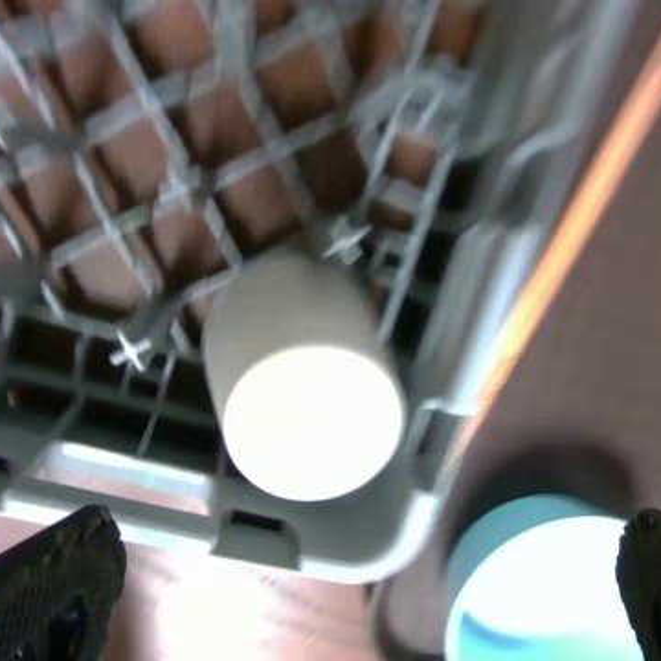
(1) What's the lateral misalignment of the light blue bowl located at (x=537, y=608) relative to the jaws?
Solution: Right 3.9 inches
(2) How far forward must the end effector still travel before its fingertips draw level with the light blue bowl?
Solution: 6.5 inches
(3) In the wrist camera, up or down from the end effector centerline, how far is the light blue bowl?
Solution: Down 8.7 inches
